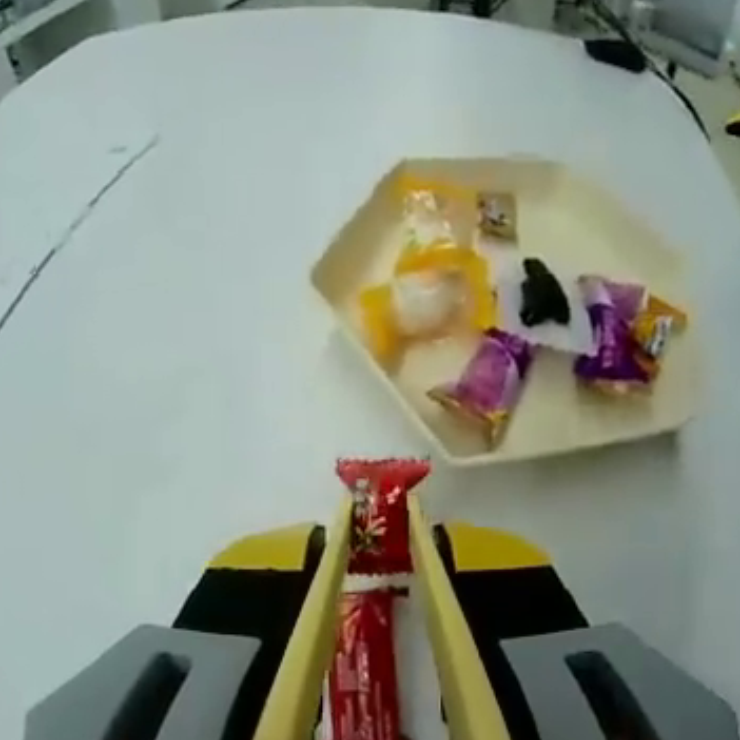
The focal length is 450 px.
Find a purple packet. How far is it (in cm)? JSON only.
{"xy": [488, 393], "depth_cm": 19.7}
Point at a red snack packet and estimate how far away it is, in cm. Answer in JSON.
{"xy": [378, 483], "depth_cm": 13.9}
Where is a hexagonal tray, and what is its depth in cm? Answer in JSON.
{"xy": [576, 226], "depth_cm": 27.5}
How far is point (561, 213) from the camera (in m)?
0.281
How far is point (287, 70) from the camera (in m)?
0.442
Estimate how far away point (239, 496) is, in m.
0.192
